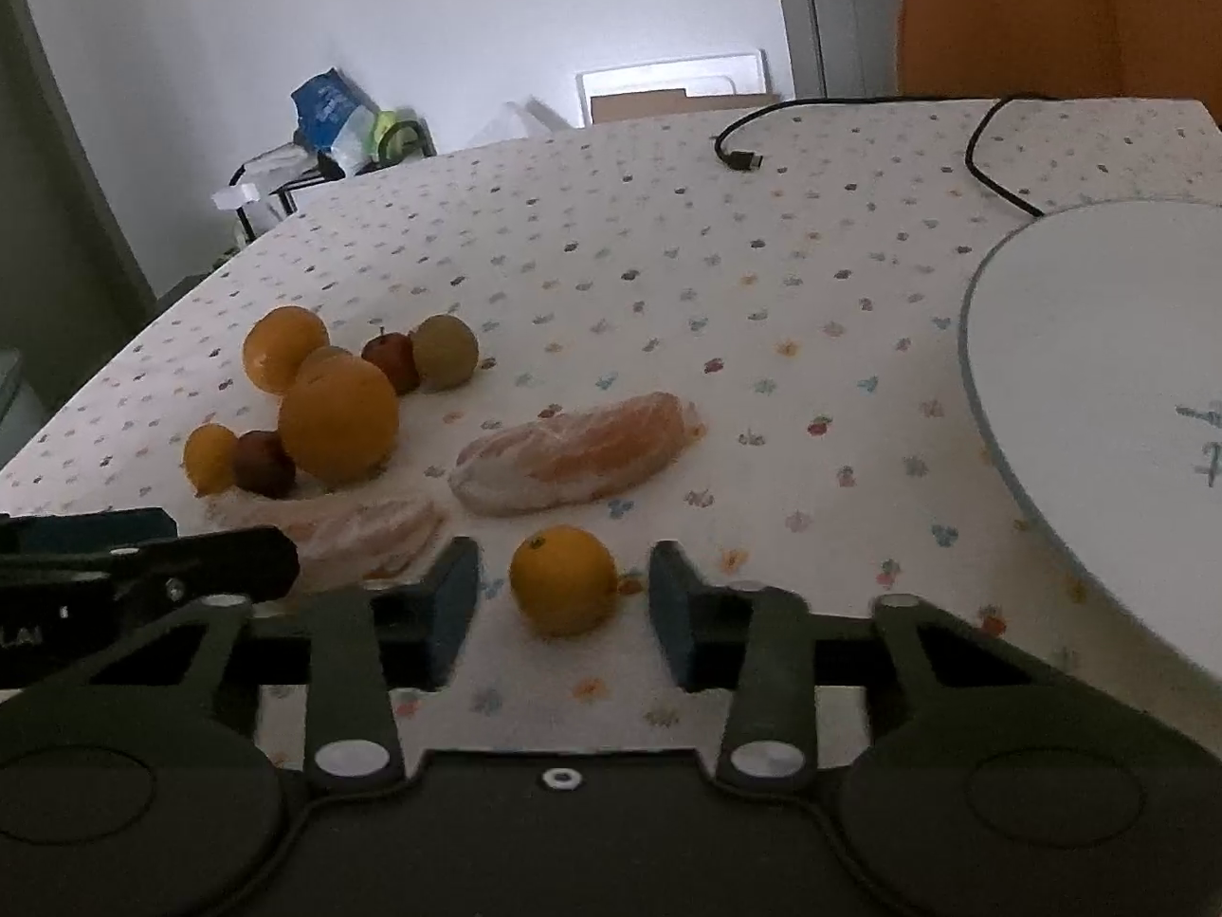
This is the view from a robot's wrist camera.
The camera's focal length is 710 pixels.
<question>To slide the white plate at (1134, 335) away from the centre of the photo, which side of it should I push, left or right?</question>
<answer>left</answer>
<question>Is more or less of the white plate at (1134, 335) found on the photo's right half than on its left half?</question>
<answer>more</answer>
